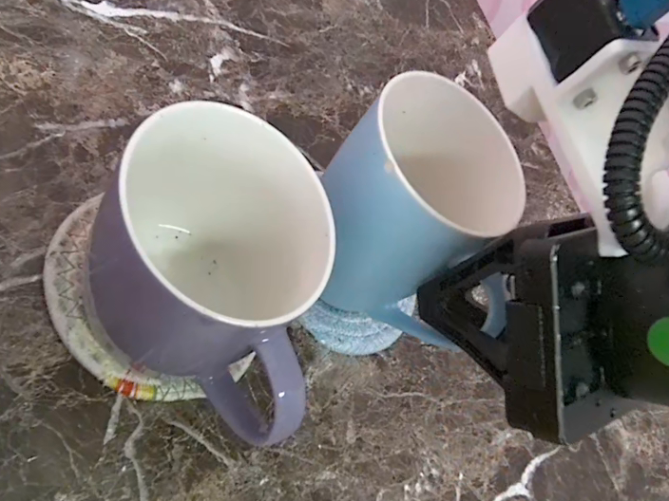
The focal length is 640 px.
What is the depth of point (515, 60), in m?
0.23
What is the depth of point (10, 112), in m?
0.31
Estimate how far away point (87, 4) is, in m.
0.35
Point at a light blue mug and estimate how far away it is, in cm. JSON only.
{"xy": [419, 202], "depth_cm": 26.3}
